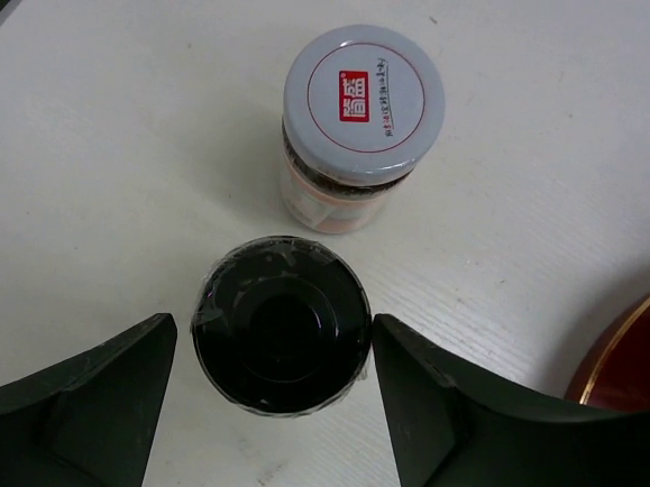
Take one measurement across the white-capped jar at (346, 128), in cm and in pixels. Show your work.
Actual size: about 5.7 cm
Endpoints: (283, 126), (437, 132)
Apparent size = sqrt((437 - 283)^2 + (132 - 126)^2) = 154 px
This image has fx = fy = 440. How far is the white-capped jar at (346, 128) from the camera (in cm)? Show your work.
Depth = focal length * actual size / apparent size = 440 * 5.7 / 154 = 16.3 cm
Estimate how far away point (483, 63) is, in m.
0.269
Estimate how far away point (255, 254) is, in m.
0.136
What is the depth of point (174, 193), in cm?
25.2
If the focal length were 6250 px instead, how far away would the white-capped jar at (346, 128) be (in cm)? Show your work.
Depth = focal length * actual size / apparent size = 6250 * 5.7 / 154 = 231.3 cm
